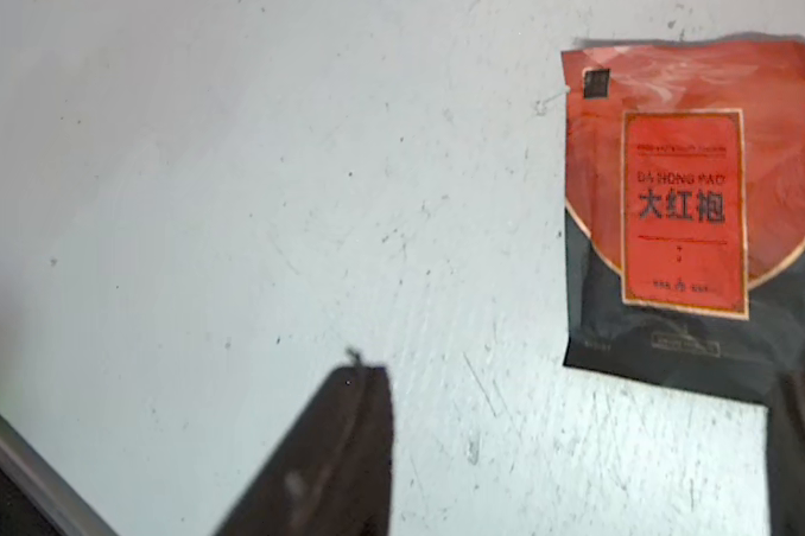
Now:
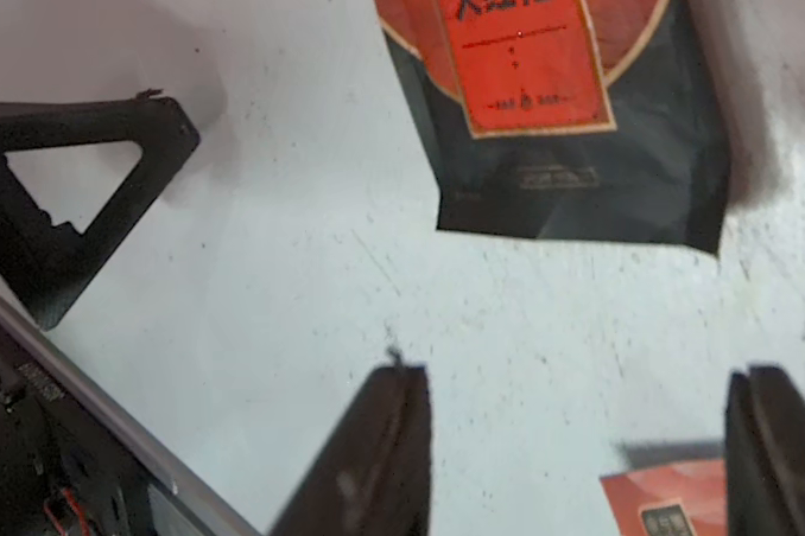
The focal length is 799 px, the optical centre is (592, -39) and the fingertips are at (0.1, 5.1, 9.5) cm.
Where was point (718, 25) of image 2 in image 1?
out of view
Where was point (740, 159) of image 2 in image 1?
out of view
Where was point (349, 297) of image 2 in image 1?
[440, 411]
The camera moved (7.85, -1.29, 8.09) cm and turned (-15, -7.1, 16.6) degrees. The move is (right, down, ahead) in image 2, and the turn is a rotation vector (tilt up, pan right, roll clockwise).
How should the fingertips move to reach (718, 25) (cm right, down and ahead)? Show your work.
In image 1: out of view, so can't triangulate
Depth ≈ 12.6 cm
Right of the camera = (x − centre x) × depth ÷ focal length = (718 − 592) × 12.6 ÷ 799 = 2.0 cm
Down from the camera = (y − centre y) × depth ÷ focal length = (25 − (-39)) × 12.6 ÷ 799 = 1.0 cm
Offset = (right, down, depth) − fingertips = (2.0, 1.0, 12.6) − (0.1, 5.1, 9.5) = (1.9, -4.1, 3.1) cm
If I closed now, would that point be between the fingertips? no
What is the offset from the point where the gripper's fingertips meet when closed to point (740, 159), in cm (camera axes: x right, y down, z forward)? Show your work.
In image 1: out of view, so can't triangulate
Depth ≈ 12.8 cm
Right of the camera ≈ 2.4 cm
Down from the camera ≈ 3.0 cm
Offset = (right, down, depth) − fingertips = (2.4, 3.0, 12.8) − (0.1, 5.1, 9.5) = (2.3, -2.1, 3.3) cm
If I closed now, would that point be between the fingertips? no
